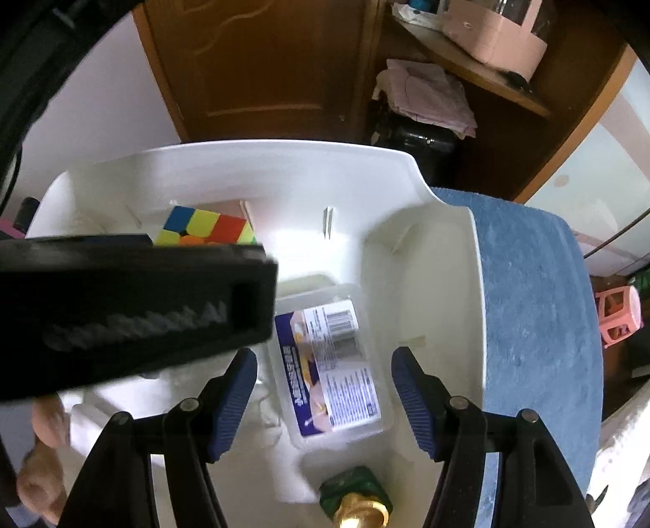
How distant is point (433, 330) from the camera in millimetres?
122

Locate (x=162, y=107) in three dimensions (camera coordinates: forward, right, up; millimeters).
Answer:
(838, -724, 724)

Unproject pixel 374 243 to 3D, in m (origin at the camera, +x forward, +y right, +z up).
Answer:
(0.187, 0.036, 0.015)

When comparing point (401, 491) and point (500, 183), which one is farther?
point (500, 183)

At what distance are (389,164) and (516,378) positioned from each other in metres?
0.191

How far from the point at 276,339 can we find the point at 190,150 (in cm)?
11.7

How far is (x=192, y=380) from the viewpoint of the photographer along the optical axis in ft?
0.488

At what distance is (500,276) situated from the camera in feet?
0.617

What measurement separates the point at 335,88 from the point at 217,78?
0.492m

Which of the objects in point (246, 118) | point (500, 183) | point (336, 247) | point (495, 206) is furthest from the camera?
point (246, 118)

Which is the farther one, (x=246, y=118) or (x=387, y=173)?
(x=246, y=118)

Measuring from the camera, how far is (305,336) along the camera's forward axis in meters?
0.134

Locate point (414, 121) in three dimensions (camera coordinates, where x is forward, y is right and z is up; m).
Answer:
(0.649, 0.260, 0.425)

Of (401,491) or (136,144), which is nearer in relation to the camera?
(401,491)

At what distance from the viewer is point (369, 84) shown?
0.847 metres

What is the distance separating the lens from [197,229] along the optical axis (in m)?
0.134

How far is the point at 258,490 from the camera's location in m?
0.120

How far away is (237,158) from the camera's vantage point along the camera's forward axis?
5.04 inches

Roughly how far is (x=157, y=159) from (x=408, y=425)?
21.8cm

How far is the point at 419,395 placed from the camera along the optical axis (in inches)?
2.96

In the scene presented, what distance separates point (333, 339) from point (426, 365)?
0.172 ft

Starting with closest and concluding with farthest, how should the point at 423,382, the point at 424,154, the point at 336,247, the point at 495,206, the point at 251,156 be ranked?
the point at 423,382 → the point at 251,156 → the point at 336,247 → the point at 495,206 → the point at 424,154

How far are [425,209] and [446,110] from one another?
0.694m
